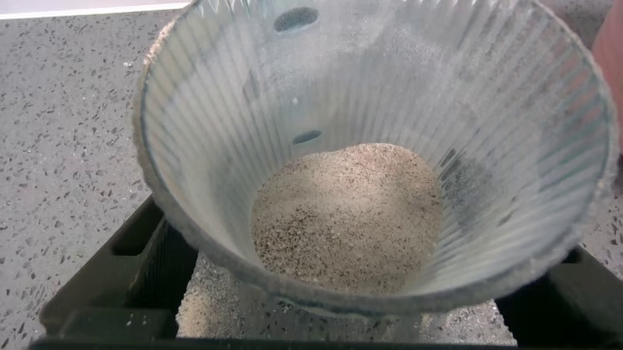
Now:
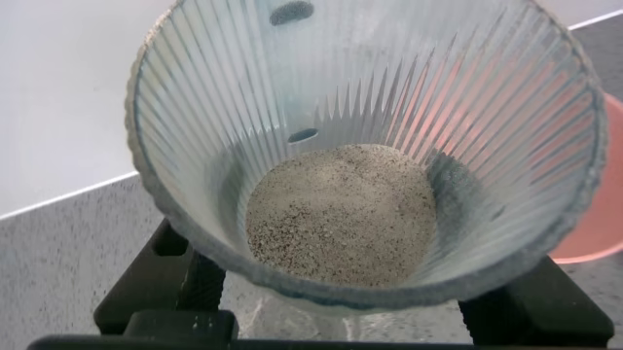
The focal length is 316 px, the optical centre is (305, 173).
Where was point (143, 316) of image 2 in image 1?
on the gripper
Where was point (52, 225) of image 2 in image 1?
out of view
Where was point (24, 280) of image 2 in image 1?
out of view
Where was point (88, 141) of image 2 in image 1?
out of view
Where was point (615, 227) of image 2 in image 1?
out of view
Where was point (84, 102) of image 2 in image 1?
out of view
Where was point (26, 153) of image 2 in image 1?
out of view
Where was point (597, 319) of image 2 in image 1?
on the gripper
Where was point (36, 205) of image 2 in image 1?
out of view
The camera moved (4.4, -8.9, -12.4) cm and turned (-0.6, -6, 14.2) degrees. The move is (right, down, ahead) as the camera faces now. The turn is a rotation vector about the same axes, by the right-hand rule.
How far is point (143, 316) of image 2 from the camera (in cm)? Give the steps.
Same point in image 1: it moves with the camera, so can't triangulate
Depth: about 6.1 cm
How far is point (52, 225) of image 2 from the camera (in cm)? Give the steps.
Same point in image 1: out of view, so can't triangulate
Depth: about 38.3 cm
